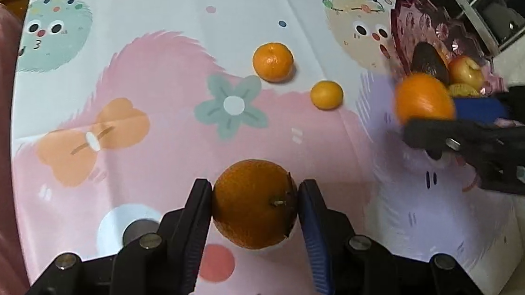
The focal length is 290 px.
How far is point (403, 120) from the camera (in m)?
0.164
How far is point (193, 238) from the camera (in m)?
0.082
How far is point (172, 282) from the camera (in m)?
0.065
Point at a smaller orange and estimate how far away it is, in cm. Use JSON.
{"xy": [271, 58], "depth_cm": 28.0}
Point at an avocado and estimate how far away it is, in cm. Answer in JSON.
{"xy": [425, 60], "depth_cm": 32.1}
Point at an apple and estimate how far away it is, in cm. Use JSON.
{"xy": [464, 71], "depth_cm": 33.7}
